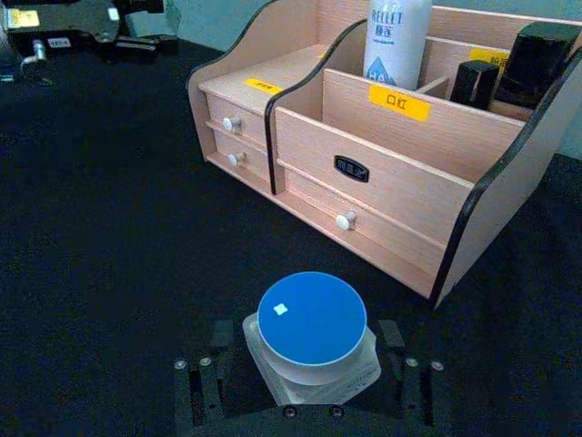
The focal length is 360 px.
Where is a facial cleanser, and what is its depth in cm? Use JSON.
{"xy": [396, 37], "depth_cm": 25.4}
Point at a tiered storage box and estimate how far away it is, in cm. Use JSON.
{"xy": [382, 174], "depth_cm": 22.9}
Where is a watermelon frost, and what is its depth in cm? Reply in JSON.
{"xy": [311, 319], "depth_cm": 17.9}
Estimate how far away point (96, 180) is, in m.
0.37
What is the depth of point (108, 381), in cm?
21.2
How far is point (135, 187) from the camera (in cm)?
36.3
